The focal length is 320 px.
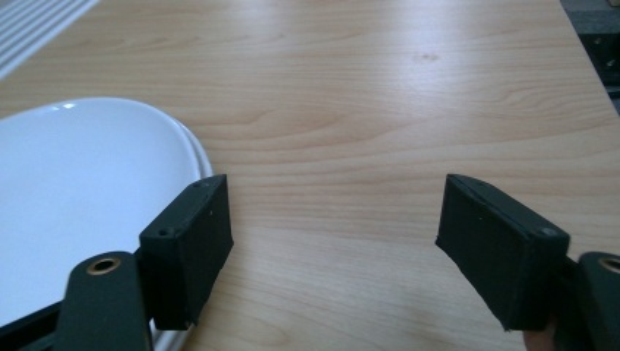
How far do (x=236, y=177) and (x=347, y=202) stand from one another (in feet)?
0.22

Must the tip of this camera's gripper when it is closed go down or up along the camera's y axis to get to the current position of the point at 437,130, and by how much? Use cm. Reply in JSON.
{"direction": "up", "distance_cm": 3.2}

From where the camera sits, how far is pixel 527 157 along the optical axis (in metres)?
0.16

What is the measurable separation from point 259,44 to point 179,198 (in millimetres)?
218

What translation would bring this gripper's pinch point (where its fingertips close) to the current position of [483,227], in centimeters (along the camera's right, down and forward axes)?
(3.4, 0.6, -3.4)

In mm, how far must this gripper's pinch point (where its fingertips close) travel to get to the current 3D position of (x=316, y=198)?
55

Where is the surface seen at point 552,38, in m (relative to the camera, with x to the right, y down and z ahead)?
(0.166, -0.093, 0.215)

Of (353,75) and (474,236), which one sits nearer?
(474,236)

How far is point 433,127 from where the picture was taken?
0.18 meters

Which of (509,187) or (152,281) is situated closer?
(152,281)

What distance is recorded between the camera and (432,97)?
0.653ft

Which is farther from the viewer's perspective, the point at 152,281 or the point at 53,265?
the point at 53,265

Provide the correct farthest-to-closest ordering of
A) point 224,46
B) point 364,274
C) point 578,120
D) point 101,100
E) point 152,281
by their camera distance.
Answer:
point 224,46, point 101,100, point 578,120, point 364,274, point 152,281

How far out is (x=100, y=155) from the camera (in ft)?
0.61

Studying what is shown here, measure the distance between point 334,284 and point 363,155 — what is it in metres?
0.07

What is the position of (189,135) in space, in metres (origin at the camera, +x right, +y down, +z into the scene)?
(-0.067, -0.022, 0.176)

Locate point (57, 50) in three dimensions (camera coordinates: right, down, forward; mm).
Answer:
(-257, -128, 323)

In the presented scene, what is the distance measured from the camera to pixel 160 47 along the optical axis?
0.961 ft

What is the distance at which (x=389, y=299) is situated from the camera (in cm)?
13.1

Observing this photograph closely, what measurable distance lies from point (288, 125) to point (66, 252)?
13.8cm

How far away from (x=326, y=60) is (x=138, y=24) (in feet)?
0.74

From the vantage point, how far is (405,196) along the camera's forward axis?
15.9 centimetres

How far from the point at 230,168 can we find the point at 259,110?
5.1cm

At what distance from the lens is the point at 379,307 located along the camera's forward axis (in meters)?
0.13

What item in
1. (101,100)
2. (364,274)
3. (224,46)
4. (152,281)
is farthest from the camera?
(224,46)

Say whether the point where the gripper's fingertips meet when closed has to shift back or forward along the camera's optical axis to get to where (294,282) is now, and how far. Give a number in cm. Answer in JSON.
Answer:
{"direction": "forward", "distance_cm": 2.9}

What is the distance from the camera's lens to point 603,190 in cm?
14.5
